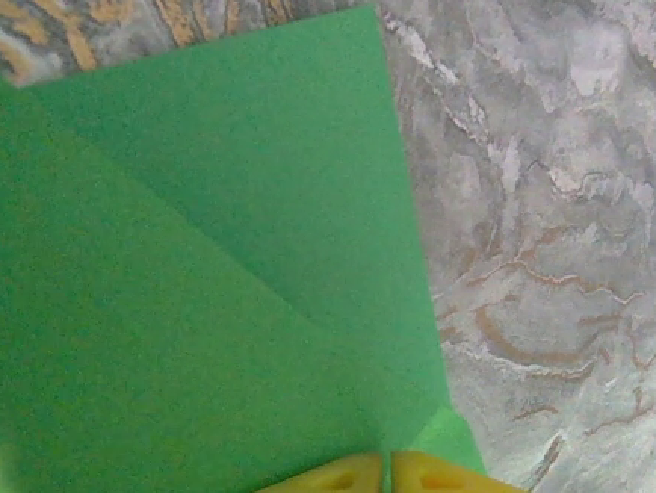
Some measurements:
Question: Pick the farther one: pixel (653, 484) or the paper at (156, 319).
Options: pixel (653, 484) | the paper at (156, 319)
Answer: pixel (653, 484)

Question: How far is pixel (286, 341) from where the picture was taken?
Options: 3 inches | 4 inches | 2 inches | 6 inches
Answer: 3 inches

Question: I need to know: is pixel (647, 319) over 4 inches from the camera?
Options: Yes | No
Answer: Yes

Question: Distance of pixel (346, 40) from the lens?
Options: 11 inches | 5 inches | 7 inches | 3 inches
Answer: 3 inches

